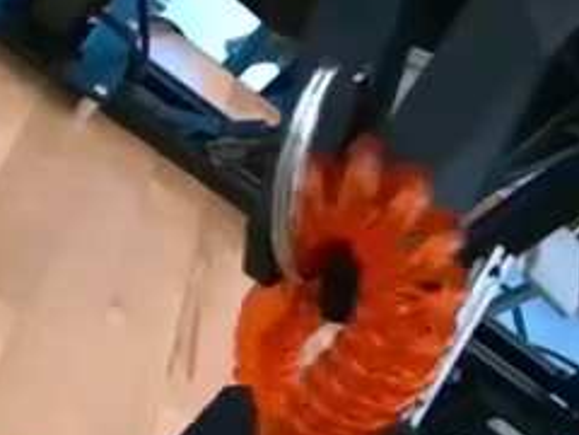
[request] How far from the camera would you say the spot at pixel <189, 279> is? (Unit: mm) A rough figure will do.
[reply] 517 millimetres
[request] How far does the spot at pixel <1, 10> lie from the point of view of this shot? (Unit: mm) A rough figure will do.
[reply] 511 millimetres
[request] Depth of the spot at pixel <384, 293> from the viewer? (Unit: mm) A rough figure will do.
[reply] 80 millimetres
[request] Between the spot at pixel <404, 122> and the spot at pixel <172, 238>, which is further from where the shot was taken?
[reply] The spot at pixel <172, 238>
[request] Please report the distance between the lens and the spot at pixel <326, 305>. (Unit: mm) A rough figure will do.
[reply] 88 millimetres
